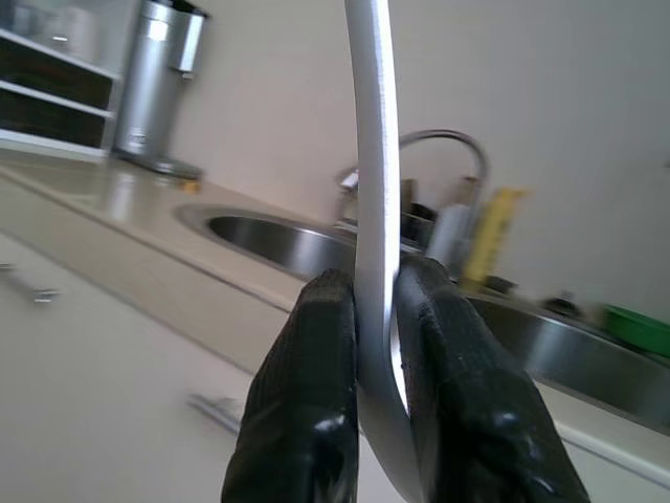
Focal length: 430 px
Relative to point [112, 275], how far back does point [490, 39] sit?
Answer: Point [490, 39] is farther from the camera than point [112, 275] by 384 mm.
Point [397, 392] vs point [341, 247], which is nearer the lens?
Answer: Between point [397, 392] and point [341, 247], the one more in the foreground is point [397, 392].
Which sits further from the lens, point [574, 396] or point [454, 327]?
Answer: Comparing point [454, 327] with point [574, 396], the object at greater depth is point [574, 396].
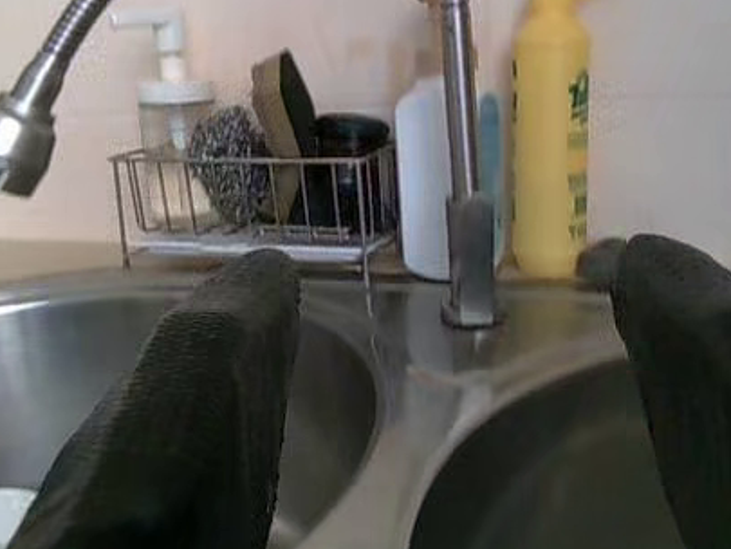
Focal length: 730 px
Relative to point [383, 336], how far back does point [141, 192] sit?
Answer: Point [141, 192] is farther from the camera than point [383, 336] by 196 mm.
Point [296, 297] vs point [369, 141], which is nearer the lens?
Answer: Between point [296, 297] and point [369, 141], the one more in the foreground is point [296, 297].
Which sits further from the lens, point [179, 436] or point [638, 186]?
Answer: Comparing point [638, 186] with point [179, 436], the object at greater depth is point [638, 186].
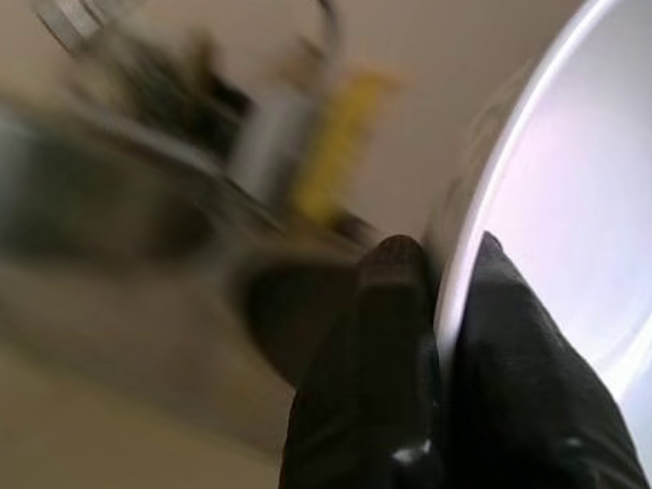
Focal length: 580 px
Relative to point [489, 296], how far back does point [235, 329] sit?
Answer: Point [235, 329] is farther from the camera than point [489, 296] by 302 mm.
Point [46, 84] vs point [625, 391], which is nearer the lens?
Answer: Between point [46, 84] and point [625, 391], the one more in the foreground is point [625, 391].
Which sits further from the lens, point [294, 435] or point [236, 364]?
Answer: Comparing point [236, 364] with point [294, 435], the object at greater depth is point [236, 364].
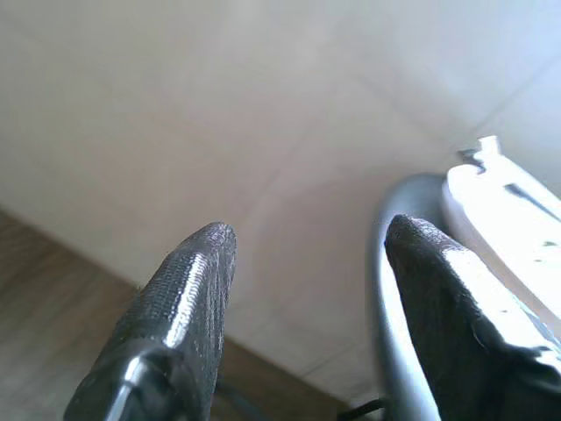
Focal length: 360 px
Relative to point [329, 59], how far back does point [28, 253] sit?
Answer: Point [28, 253] is farther from the camera than point [329, 59] by 313 mm.
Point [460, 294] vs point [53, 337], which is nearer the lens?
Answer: Between point [460, 294] and point [53, 337], the one more in the foreground is point [460, 294].
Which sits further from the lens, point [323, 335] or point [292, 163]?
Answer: Comparing point [292, 163] with point [323, 335], the object at greater depth is point [323, 335].
